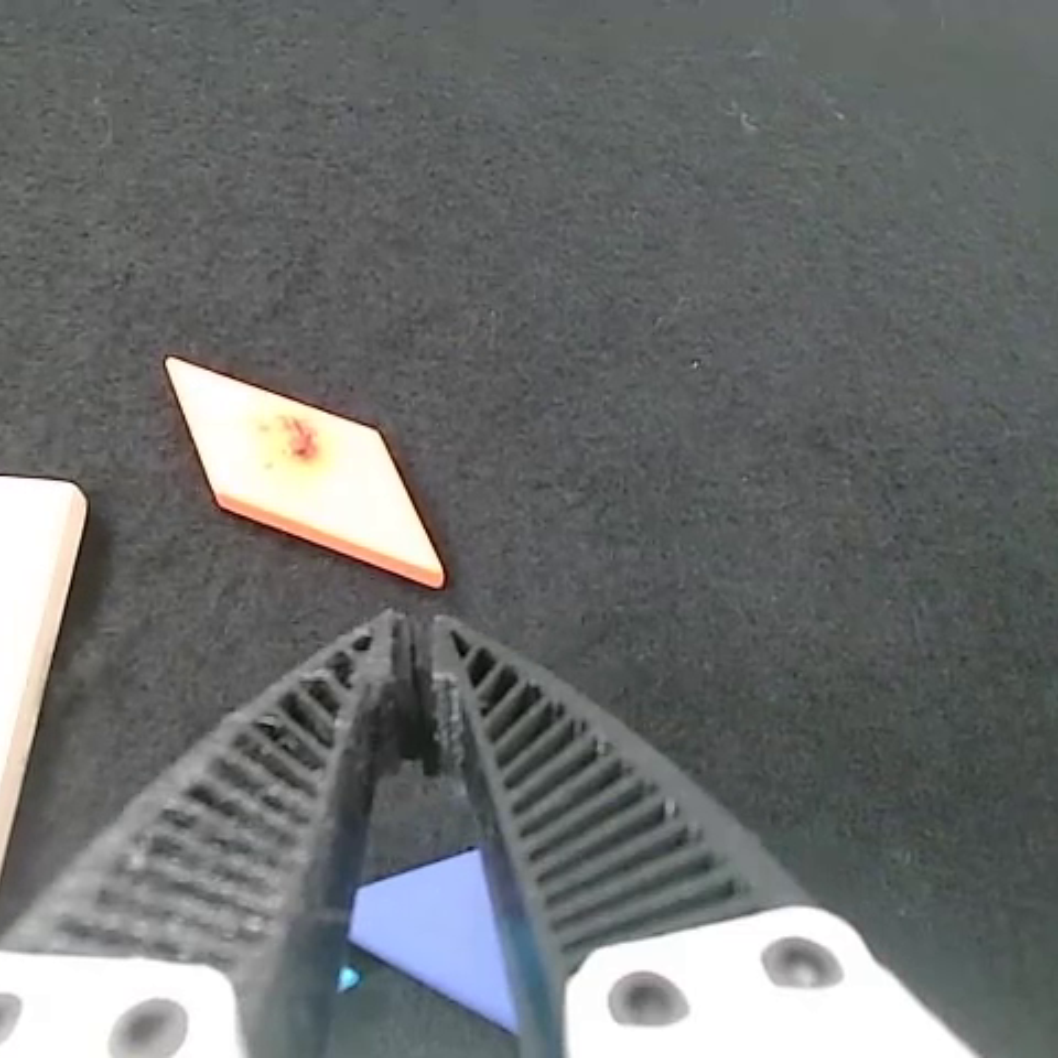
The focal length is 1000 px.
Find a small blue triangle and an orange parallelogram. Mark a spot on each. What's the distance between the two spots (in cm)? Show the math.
Small blue triangle: pixel (435, 926), depth ~ 16.0 cm
Orange parallelogram: pixel (303, 470), depth ~ 20.0 cm
Gap in the image plane ~ 8.0 cm
Depth gap = 20.0 - 16.0 = 4.0 cm
Straight-line distance = sqrt(gap in the image plane**2 + depth gap**2) = sqrt(8.0**2 + 4.0**2) = 8.9 cm
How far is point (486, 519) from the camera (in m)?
0.21
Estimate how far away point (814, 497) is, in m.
0.22
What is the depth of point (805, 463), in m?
0.22
